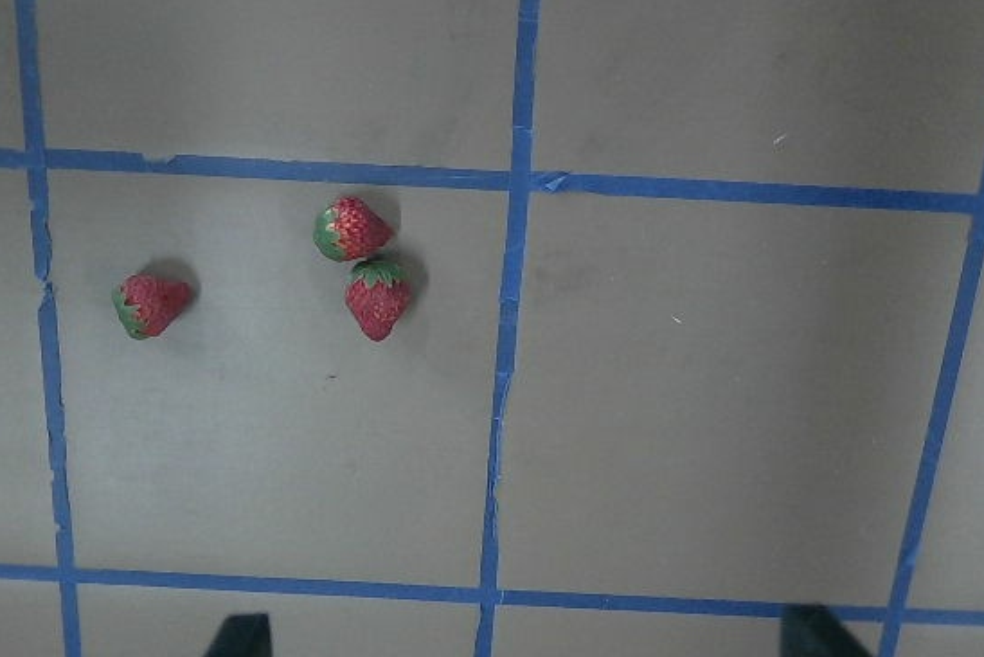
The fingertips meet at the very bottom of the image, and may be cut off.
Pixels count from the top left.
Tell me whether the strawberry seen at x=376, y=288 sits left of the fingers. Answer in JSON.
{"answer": true}

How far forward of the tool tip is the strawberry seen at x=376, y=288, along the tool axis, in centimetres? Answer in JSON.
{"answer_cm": 25.1}

